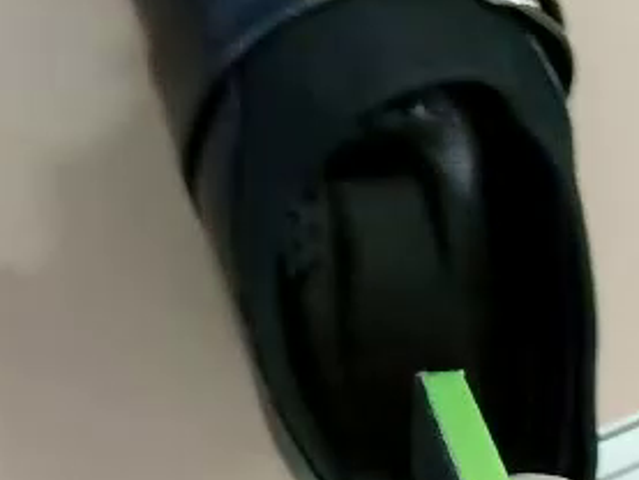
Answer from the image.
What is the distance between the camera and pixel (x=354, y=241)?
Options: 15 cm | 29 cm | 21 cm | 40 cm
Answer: 15 cm
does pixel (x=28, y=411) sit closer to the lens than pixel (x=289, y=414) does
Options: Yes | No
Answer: No
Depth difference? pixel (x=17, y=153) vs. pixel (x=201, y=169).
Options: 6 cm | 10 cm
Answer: 6 cm
